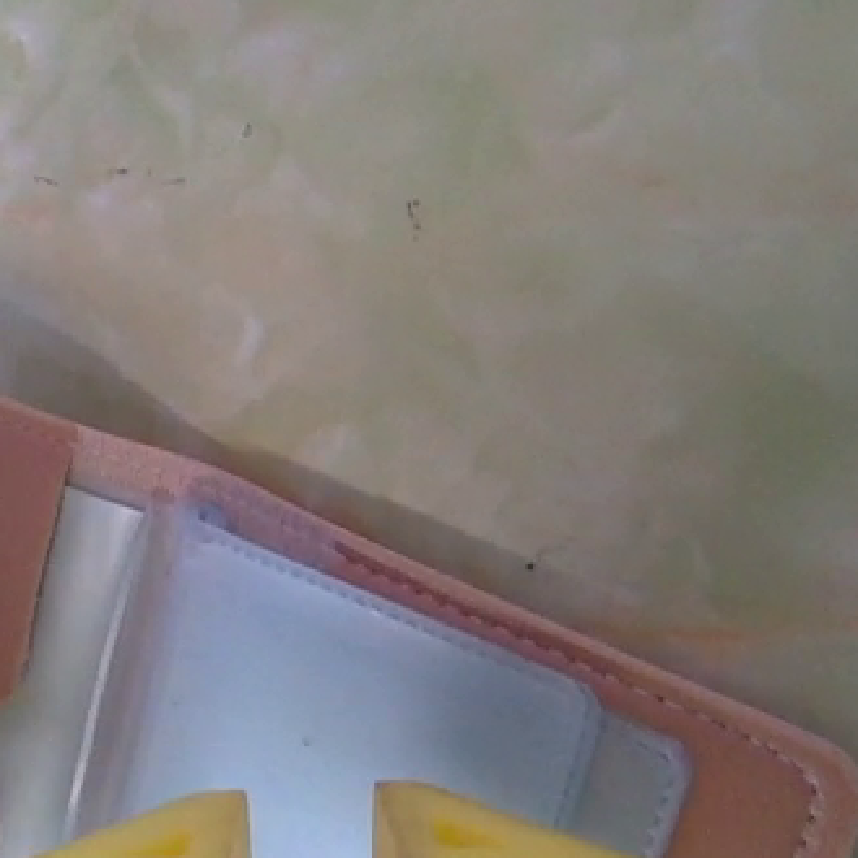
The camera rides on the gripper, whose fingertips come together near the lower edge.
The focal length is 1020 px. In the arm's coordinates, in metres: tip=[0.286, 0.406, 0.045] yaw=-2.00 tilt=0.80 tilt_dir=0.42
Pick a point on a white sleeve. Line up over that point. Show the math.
White sleeve: at (336, 695)
Where the gripper would land: (438, 774)
Gap right in the picture ≈ -0.014 m
Gap up in the picture ≈ 0.008 m
Picture right, in the arm's axes = (cos(yaw), sin(yaw)) = (cos(-2.00), sin(-2.00)) = (-0.416, -0.909)
Picture up, in the arm's axes = (-sin(yaw), cos(yaw)) = (0.909, -0.416)
Move = gap right × picture right + gap up × picture up = -0.014 × (-0.416, -0.909) + 0.008 × (0.909, -0.416) = (0.013, 0.009) m
Goal = tip + move = (0.286, 0.406) + (0.013, 0.009) = (0.299, 0.415) m
Distance to move = √(0.013² + 0.009²) = 0.016 m
Lined up before the move (within 0.02 m)? 0.016 < 0.02, so yes
